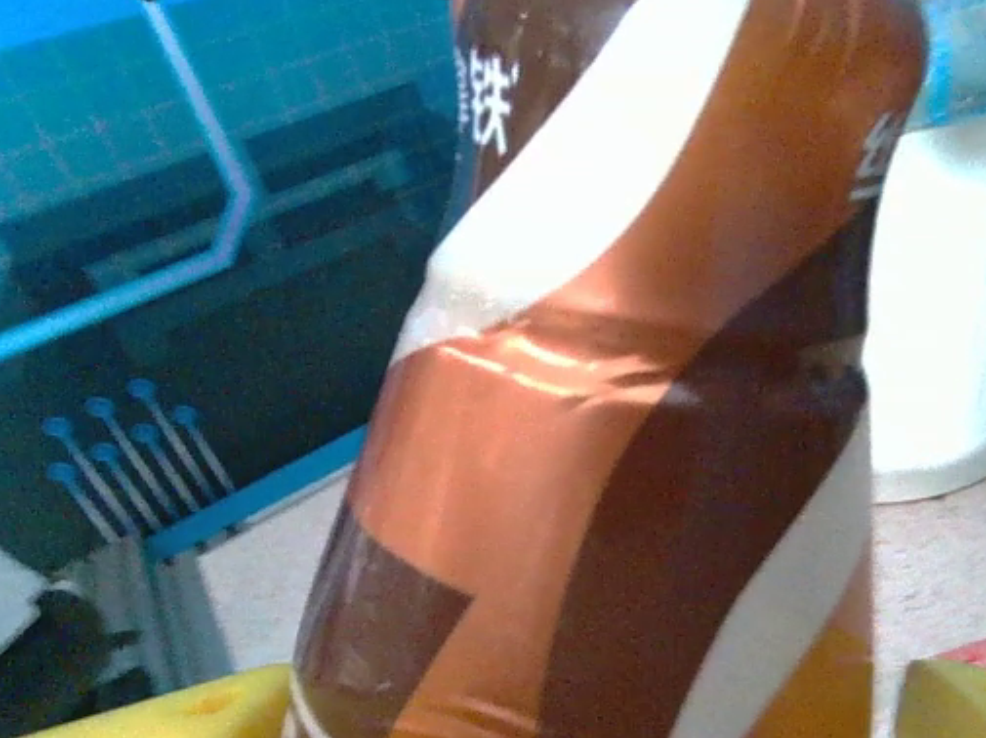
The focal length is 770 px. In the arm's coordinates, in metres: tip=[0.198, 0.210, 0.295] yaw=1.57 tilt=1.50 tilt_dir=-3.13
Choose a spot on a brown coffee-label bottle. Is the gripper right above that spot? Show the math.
Brown coffee-label bottle: at (582, 662)
Spot straight below the gripper: (607, 701)
Gap right in the image: about 0.005 m (as if seen from straight overhead; perspective puts the point's pixel left of the landing spot)
Gap up in the image: about -0.024 m (as if seen from straight overhead; perspective puts the point's pixel above the landing spot)
Image right, in the arm's axes = (cos(yaw), sin(yaw)) = (cos(1.57), sin(1.57)) = (0.001, 1.000)
Image up, in the arm's axes = (-sin(yaw), cos(yaw)) = (-1.000, 0.001)
Move = gap right * image right + gap up * image up = 0.005 * (0.001, 1.000) + (-0.024) * (-1.000, 0.001) = (0.024, 0.005) m
Goal = tip + move = (0.198, 0.210) + (0.024, 0.005) = (0.222, 0.215) m
Length of the move = sqrt(0.024^2 + 0.005^2) = 0.025 m
Lined up (within 0.02 m)? 0.025 >= 0.02, so no
